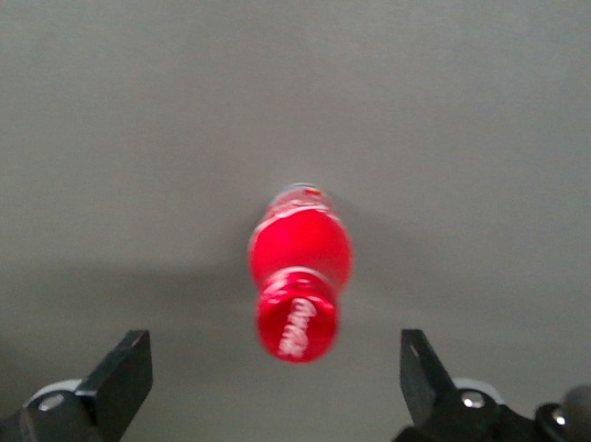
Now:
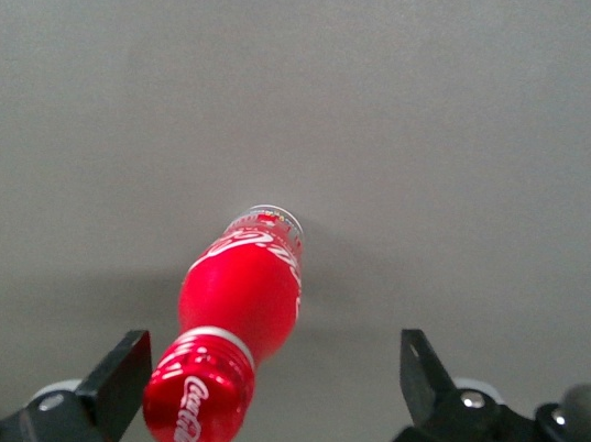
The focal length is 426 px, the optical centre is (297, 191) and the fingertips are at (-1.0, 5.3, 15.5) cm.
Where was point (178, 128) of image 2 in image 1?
[229, 108]
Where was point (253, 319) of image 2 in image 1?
[330, 264]
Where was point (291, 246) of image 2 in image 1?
[337, 218]
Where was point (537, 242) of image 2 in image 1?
[548, 229]
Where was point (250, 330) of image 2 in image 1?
[330, 272]
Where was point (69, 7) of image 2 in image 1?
out of view
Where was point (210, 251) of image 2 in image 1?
[276, 214]
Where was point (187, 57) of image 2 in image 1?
[242, 43]
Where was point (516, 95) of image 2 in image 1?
[538, 94]
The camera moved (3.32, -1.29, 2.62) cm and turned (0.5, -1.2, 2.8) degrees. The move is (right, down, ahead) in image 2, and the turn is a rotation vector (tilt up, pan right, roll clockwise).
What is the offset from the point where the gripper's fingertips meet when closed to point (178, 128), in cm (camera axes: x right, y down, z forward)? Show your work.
Same point in image 1: (229, 108)
Lens distortion: small
Without the rotation = (229, 108) rotated by (-0.5, 1.2, -2.8) degrees = (234, 115)
Shift in x = 234 - 178 = 56 px
Pixels from centre = 234 - 297 = -63 px
Depth = (focal length * move right - pixels from centre * move ahead) / shift = (426 * 3.32 - (-63) * 2.62) / 56 = (1414.32 - (-165.06)) / 56 = 1579.38 / 56 = 28.2 cm
Right of the camera = (x - centre x) * depth / focal length = (178 - 297) * 28.2 / 426 = -7.9 cm
Down from the camera = (y - centre y) * depth / focal length = (128 - 191) * 28.2 / 426 = -4.2 cm
From the fingertips = (right, down, depth) - fingertips = (-7.9, -4.2, 28.2) - (-1.0, 5.3, 15.5) = (-6.9, -9.5, 12.7) cm
Between the fingers? no
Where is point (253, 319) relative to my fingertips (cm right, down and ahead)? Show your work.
Same point in image 1: (330, 264)
Lens distortion: small
Without the rotation = (330, 264) rotated by (-0.5, 1.2, -2.8) degrees = (343, 266)
Shift in x = 343 - 253 = 90 px
Pixels from centre = 343 - 297 = 46 px
Depth = (focal length * move right - pixels from centre * move ahead) / shift = (426 * 3.32 - 46 * 2.62) / 90 = (1414.32 - 120.52) / 90 = 1293.8 / 90 = 14.4 cm
Right of the camera = (x - centre x) * depth / focal length = (253 - 297) * 14.4 / 426 = -1.5 cm
Down from the camera = (y - centre y) * depth / focal length = (319 - 191) * 14.4 / 426 = 4.3 cm
From the fingertips = (right, down, depth) - fingertips = (-1.5, 4.3, 14.4) - (-1.0, 5.3, 15.5) = (-0.5, -1.0, -1.1) cm
Between the fingers? maybe
